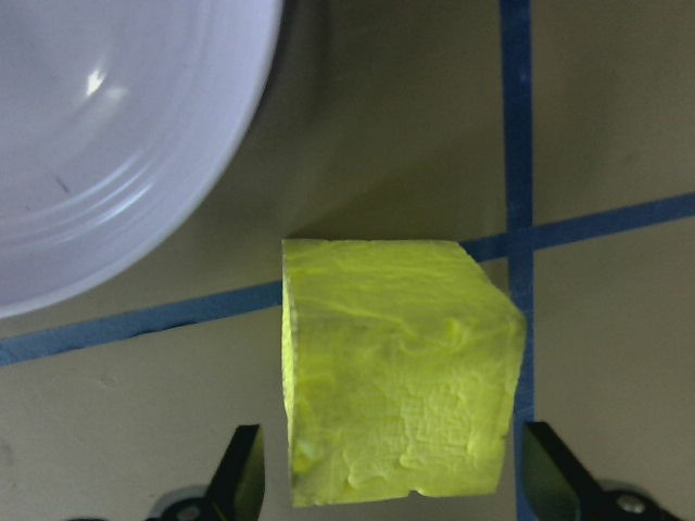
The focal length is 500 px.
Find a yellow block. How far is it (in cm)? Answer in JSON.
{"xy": [396, 375], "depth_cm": 12.8}
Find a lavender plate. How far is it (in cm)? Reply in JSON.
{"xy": [121, 142], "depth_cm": 14.6}
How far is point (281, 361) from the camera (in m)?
0.190
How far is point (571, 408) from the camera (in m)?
0.222
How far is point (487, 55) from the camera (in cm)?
15.7
